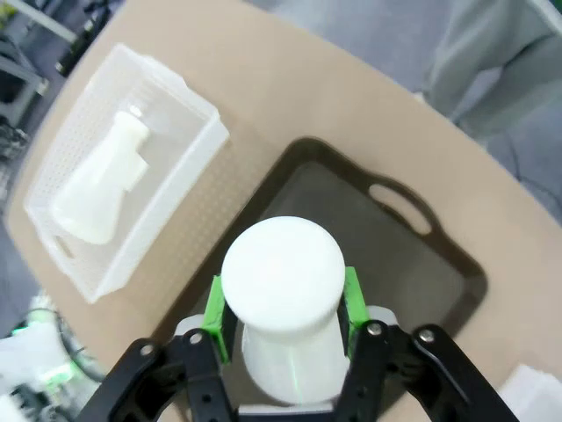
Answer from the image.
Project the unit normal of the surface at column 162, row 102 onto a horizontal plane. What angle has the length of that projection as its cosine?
about 88°

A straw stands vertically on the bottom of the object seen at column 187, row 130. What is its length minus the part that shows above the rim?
about 7.5 cm

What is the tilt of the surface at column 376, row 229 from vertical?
about 89°

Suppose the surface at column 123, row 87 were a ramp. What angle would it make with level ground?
about 86°

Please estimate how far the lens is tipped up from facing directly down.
about 12°

